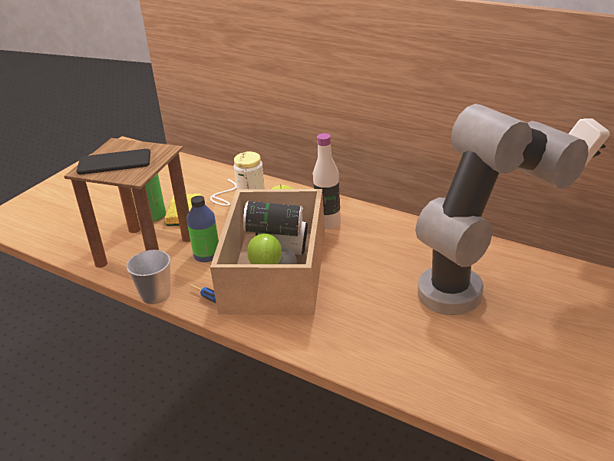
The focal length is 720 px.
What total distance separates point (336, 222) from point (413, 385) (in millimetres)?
537

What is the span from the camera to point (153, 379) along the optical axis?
2.254 meters

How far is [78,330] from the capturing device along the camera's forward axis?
247.4cm

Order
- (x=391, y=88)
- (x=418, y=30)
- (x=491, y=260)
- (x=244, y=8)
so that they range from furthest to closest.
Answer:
(x=244, y=8) > (x=391, y=88) > (x=418, y=30) > (x=491, y=260)

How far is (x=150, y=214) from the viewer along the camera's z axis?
4.988ft

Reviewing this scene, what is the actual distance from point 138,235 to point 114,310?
2.921ft

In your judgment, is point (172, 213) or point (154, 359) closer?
point (172, 213)

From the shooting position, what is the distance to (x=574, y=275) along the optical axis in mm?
1517

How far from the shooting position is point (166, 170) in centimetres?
201.8

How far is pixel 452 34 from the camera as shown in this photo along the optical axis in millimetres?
1664

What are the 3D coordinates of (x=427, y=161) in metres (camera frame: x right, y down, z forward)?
(0.315, -0.179, 1.879)

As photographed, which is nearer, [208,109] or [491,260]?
[491,260]

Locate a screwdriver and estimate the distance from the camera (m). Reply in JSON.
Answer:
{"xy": [206, 293], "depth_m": 1.513}

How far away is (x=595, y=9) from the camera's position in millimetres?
3490

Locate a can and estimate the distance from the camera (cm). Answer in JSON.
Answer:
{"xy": [272, 218], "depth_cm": 151.5}

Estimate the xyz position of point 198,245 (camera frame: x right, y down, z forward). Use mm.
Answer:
(-244, 34, 1616)

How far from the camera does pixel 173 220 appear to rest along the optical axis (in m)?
1.766

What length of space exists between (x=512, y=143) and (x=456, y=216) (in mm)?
168

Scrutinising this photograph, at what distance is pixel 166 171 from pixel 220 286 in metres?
0.670
